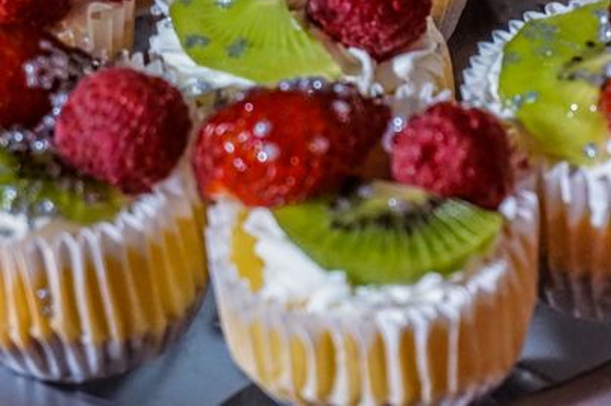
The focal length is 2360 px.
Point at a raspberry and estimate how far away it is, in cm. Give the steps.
Pixel: (123, 129)
Opposite edges: (58, 120), (187, 137)
Size in the image = sqrt((187 - 58)**2 + (137 - 120)**2) = 130 px
Actual size ~ 2.0 cm
Distance = focal length * actual size / size in the image = 2360 * 2.0 / 130 = 36.3 cm
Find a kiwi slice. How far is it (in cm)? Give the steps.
Pixel: (388, 234)
Opposite edges: (279, 224), (498, 234)
Size in the image = sqrt((498 - 279)**2 + (234 - 224)**2) = 219 px
Actual size ~ 3.3 cm
Distance = focal length * actual size / size in the image = 2360 * 3.3 / 219 = 35.6 cm
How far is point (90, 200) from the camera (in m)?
0.37
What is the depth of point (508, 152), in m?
0.37
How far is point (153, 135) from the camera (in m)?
0.37
